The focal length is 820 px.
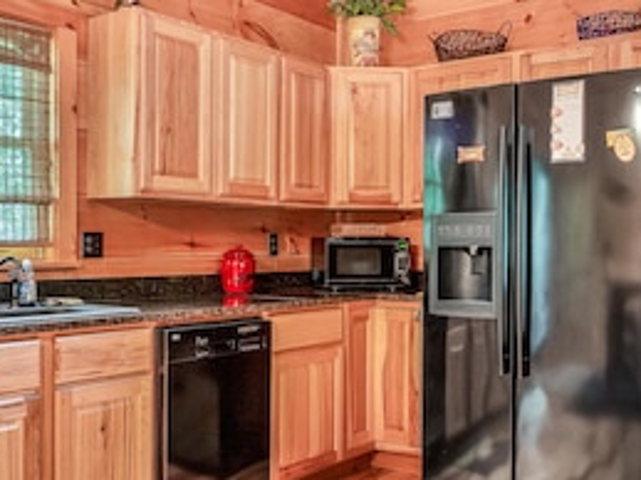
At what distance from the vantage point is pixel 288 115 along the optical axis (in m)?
4.08

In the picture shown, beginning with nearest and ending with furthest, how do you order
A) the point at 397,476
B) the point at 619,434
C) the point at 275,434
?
the point at 619,434
the point at 275,434
the point at 397,476

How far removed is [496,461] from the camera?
314cm

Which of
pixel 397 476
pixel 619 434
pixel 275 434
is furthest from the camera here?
pixel 397 476

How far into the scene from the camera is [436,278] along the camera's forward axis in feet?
10.8

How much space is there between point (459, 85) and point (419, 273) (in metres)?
1.05

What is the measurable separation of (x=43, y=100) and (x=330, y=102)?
1.59m

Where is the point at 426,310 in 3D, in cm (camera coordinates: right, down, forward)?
(42, 29, 333)

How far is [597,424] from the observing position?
2.93m

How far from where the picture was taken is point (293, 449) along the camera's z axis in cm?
361

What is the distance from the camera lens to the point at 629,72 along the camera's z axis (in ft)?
9.54

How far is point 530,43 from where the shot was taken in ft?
14.6

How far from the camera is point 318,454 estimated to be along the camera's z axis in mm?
3763

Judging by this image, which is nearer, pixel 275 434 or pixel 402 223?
pixel 275 434

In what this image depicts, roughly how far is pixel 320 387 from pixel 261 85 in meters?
1.44

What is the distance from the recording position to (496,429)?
10.3 feet

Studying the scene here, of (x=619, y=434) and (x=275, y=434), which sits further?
(x=275, y=434)

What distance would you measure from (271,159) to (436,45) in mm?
1167

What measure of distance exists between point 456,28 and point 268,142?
1426mm

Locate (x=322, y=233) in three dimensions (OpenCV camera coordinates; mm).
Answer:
(8, -32, 4827)

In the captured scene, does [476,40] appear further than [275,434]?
Yes

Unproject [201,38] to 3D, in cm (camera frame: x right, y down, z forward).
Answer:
(-52, -88, 361)

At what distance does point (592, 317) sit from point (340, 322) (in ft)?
4.23
